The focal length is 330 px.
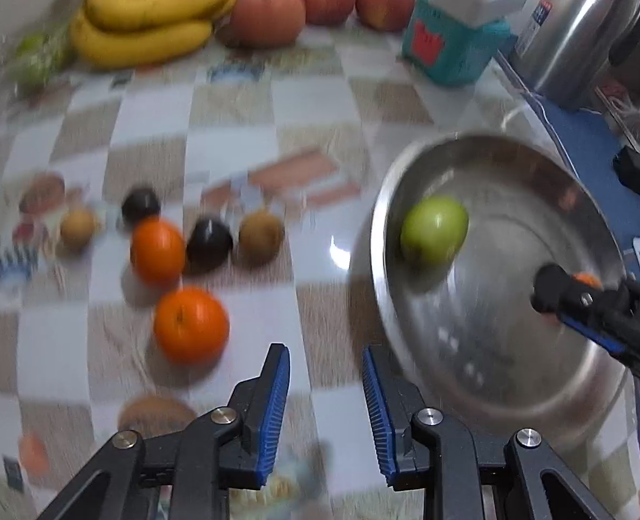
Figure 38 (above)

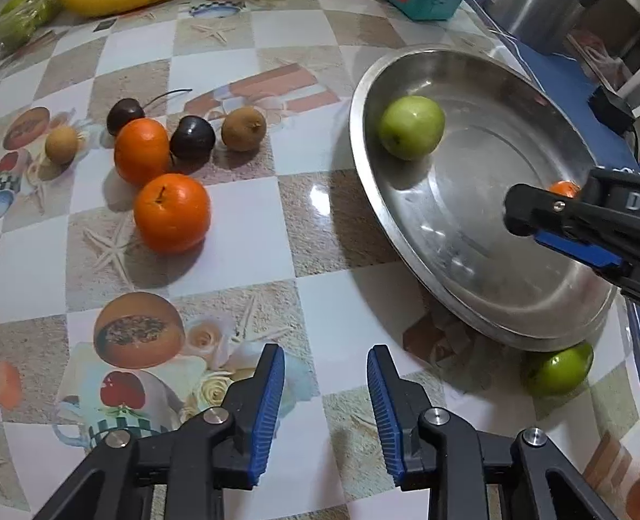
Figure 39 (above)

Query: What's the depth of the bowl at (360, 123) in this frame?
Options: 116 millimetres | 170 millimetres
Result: 170 millimetres
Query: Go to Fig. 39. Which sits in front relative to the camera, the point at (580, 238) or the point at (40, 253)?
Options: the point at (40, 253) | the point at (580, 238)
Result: the point at (580, 238)
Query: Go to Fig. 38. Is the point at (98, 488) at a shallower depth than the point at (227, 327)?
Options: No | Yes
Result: Yes
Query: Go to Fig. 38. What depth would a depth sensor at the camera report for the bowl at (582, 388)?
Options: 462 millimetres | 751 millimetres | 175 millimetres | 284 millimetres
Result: 175 millimetres
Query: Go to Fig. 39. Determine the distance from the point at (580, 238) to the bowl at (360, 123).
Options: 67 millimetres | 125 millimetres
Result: 125 millimetres
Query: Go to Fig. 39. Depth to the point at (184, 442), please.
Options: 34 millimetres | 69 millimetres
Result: 69 millimetres
